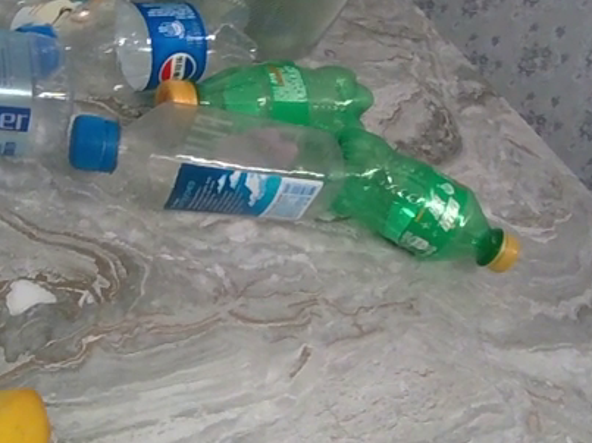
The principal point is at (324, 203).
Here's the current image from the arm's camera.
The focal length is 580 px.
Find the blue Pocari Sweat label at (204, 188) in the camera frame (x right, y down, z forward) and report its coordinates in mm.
(-68, -8, 330)
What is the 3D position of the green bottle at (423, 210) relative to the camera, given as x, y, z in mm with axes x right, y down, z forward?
(68, 5, 393)
